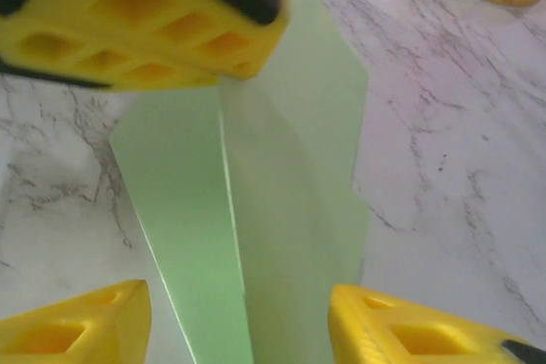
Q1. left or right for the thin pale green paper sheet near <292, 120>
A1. right

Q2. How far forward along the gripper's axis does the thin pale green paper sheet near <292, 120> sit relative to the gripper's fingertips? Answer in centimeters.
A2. 10.2

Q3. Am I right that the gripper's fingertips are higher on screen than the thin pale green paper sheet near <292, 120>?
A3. no

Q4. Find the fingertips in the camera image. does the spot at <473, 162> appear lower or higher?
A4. higher

